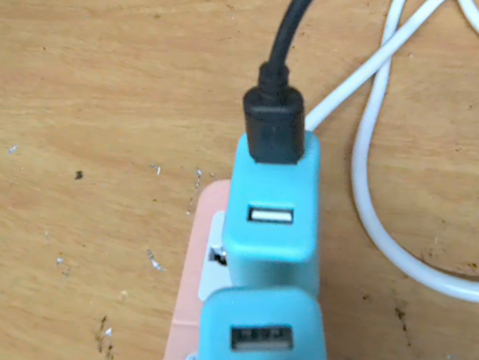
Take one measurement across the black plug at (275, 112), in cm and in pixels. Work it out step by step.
Actual size ≈ 1.4 cm
Opposite edges: (244, 114), (303, 112)
Apparent size = √((303 - 244)² + (114 - 112)²) = 59 px
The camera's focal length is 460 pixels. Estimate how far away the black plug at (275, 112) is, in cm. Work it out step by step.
Depth = focal length × actual size / apparent size = 460 × 1.4 / 59 = 10.9 cm
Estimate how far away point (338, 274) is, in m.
0.19
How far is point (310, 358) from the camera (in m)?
0.08
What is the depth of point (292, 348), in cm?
7.9
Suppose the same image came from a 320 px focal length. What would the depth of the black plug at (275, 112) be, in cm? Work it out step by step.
Depth = focal length × actual size / apparent size = 320 × 1.4 / 59 = 7.6 cm
